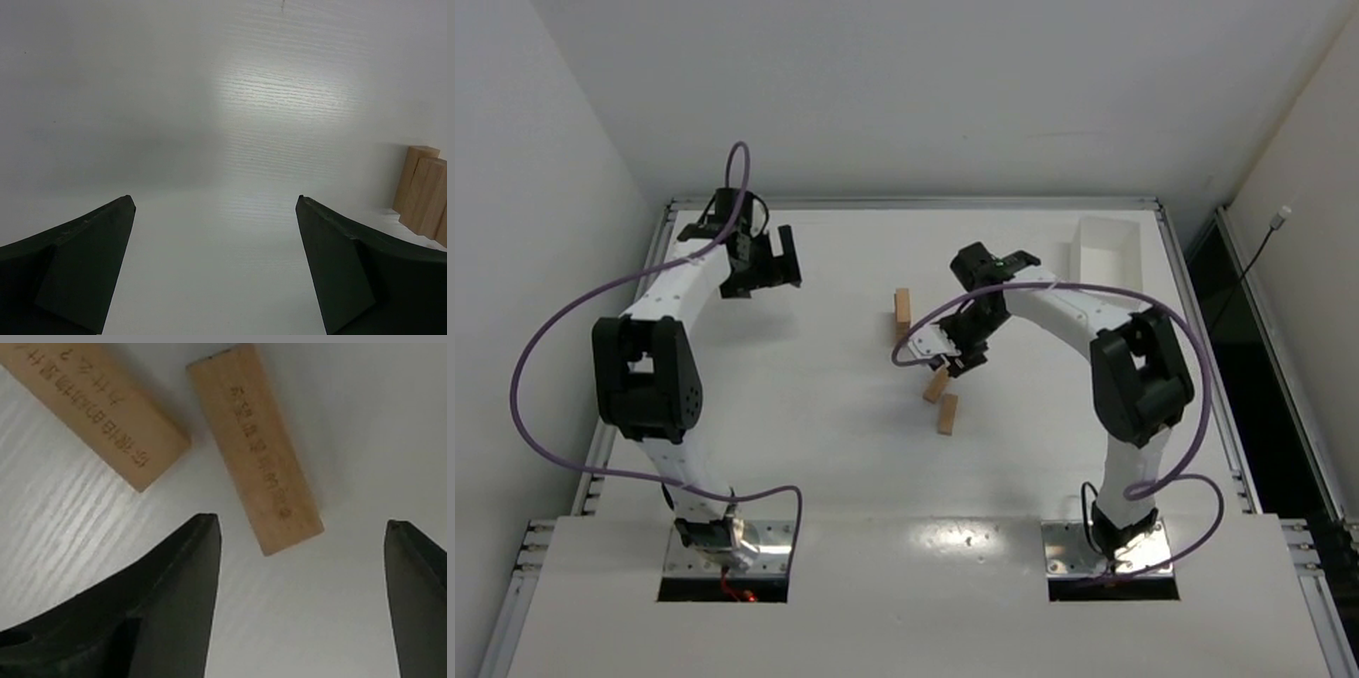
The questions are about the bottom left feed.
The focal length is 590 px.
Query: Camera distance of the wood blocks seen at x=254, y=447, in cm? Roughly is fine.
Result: 20
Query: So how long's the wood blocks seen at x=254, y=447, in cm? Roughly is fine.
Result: 7
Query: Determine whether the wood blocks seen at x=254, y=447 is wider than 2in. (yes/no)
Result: no
